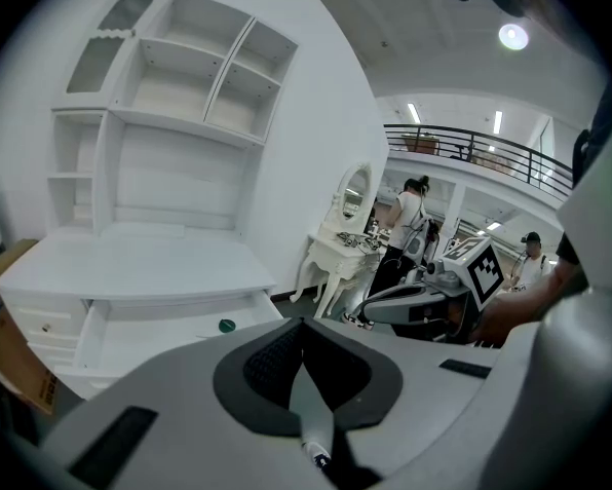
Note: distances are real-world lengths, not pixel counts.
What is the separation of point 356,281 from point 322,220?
749 mm

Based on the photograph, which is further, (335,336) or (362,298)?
(362,298)

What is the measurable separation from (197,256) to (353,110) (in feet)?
5.607

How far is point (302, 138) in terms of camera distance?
99.7 centimetres

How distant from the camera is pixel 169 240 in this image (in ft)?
1.784

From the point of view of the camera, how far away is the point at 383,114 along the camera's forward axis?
333.3 centimetres

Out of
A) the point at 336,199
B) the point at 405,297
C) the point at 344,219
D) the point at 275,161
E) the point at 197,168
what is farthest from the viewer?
the point at 344,219

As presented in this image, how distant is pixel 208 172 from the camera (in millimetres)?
722

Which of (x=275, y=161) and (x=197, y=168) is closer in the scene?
(x=197, y=168)

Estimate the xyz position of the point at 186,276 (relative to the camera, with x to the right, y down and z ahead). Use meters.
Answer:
(-0.368, 0.101, 0.402)

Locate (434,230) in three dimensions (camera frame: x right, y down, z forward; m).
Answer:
(1.003, -0.107, 1.016)

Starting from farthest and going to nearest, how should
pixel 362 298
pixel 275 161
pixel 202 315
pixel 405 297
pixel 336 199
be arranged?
pixel 362 298
pixel 336 199
pixel 275 161
pixel 202 315
pixel 405 297

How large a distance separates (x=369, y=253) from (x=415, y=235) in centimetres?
44.5

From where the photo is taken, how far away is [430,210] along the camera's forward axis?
3.928 meters

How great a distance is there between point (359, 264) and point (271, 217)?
2.870 feet

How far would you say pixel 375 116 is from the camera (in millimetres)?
1377

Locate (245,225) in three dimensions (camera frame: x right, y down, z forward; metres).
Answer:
(-0.315, -0.102, 0.778)

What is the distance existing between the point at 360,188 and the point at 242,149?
1.389 meters

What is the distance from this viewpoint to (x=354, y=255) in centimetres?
124.1

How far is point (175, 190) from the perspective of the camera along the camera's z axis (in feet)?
2.118

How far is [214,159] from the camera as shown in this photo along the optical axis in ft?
2.338

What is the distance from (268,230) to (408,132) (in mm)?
4758

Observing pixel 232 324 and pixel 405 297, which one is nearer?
pixel 405 297
